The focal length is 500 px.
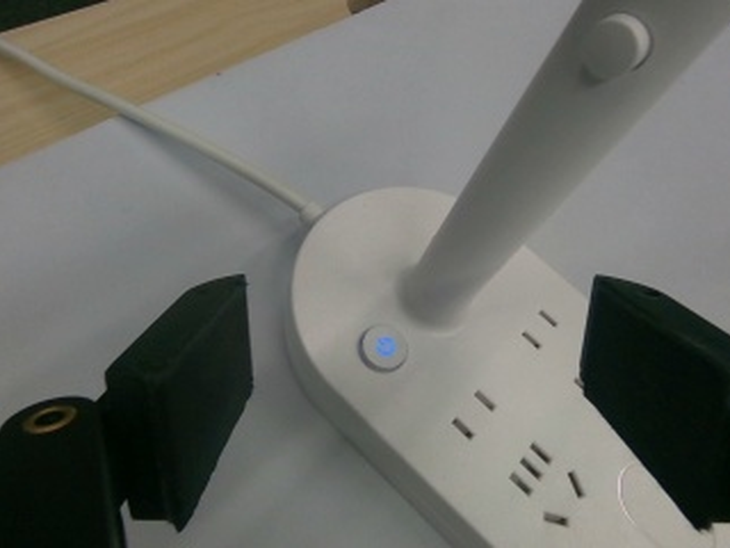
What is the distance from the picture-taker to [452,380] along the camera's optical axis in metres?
0.164

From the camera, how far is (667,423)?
0.078 meters

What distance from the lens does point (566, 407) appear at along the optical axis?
0.553 feet

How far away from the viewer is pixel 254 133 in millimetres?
233

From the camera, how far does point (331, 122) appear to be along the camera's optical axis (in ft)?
0.810

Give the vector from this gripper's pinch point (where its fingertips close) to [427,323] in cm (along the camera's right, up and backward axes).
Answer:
(1.0, -0.9, -5.5)

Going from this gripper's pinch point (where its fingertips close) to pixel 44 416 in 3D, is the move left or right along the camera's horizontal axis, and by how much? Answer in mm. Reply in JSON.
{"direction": "left", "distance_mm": 54}

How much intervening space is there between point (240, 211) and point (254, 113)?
5.8 cm

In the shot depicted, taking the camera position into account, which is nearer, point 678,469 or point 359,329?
point 678,469

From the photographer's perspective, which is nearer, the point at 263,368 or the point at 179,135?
the point at 263,368

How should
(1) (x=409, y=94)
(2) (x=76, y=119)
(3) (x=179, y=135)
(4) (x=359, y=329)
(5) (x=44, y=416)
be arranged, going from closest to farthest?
(5) (x=44, y=416)
(4) (x=359, y=329)
(3) (x=179, y=135)
(2) (x=76, y=119)
(1) (x=409, y=94)

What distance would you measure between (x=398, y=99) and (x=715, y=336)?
0.721ft

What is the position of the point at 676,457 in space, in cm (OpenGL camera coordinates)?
(4.9, -2.9, -7.6)

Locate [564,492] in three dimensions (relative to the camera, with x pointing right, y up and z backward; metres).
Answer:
(0.063, -0.069, -0.155)

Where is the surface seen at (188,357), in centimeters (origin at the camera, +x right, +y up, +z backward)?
(-2.5, -1.2, -7.2)

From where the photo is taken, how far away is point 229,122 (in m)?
0.233

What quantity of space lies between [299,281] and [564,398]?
10.0 cm

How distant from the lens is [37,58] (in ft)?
0.781

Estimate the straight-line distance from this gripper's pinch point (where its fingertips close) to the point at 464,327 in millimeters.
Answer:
66

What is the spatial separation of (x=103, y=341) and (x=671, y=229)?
27.9cm

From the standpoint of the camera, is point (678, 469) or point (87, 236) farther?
point (87, 236)

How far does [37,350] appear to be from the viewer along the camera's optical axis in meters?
0.169

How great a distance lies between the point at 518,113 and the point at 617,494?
12.9cm

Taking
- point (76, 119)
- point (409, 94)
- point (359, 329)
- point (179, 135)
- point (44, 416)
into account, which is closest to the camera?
point (44, 416)

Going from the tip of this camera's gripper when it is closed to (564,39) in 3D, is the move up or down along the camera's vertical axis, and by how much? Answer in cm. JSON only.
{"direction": "up", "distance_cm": 4.9}

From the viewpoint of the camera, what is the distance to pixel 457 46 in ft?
0.975

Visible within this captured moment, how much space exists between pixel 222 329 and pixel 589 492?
135 millimetres
